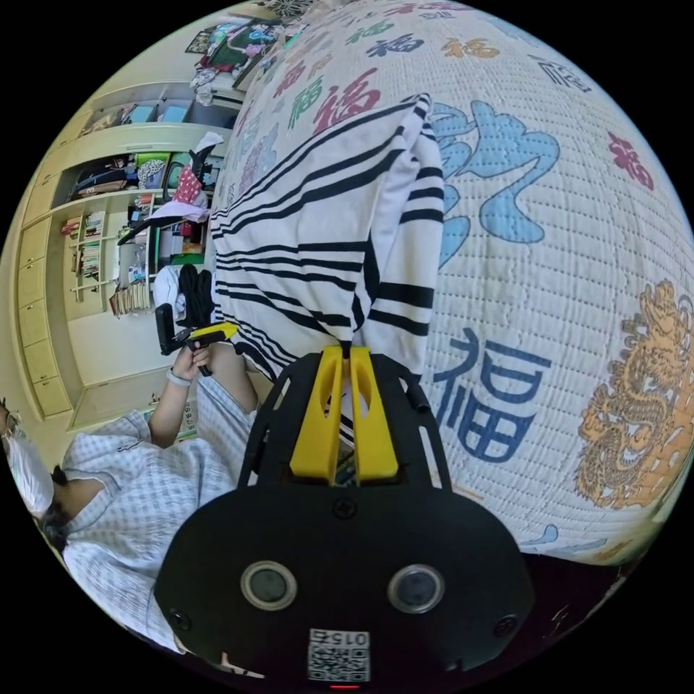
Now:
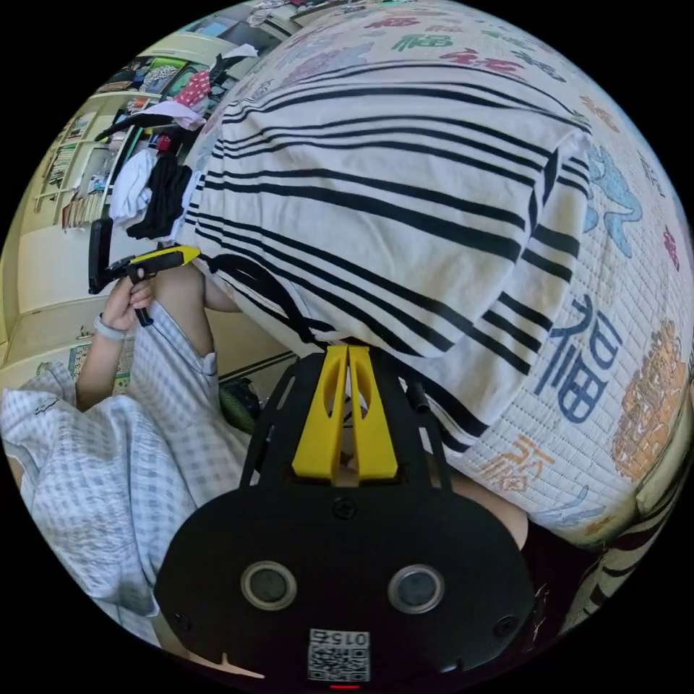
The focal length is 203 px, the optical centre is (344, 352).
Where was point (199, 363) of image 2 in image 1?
[246, 418]
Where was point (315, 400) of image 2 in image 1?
moved
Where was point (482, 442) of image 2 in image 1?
hidden
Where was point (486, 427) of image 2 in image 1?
hidden
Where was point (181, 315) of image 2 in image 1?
[230, 383]
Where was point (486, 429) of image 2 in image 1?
hidden
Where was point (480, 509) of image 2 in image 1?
on the gripper
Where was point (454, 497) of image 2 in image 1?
on the gripper
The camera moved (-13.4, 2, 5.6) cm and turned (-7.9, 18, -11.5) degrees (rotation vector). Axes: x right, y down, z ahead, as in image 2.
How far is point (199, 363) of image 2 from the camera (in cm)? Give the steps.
Match in image 1: (246, 418)
Lens distortion: too large to triangulate
Depth ~ 33.2 cm
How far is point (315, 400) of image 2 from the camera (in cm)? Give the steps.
Match in image 1: it moved, so can't triangulate
Depth ~ 8.3 cm
